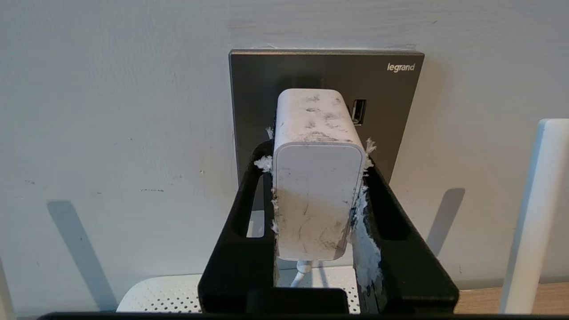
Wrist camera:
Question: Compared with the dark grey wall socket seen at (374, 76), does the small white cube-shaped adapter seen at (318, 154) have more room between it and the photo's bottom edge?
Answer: No

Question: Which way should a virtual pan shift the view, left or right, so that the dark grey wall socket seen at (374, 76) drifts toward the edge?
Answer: Left

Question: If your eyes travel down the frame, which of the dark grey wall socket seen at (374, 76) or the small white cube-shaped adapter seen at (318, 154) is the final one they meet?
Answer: The small white cube-shaped adapter

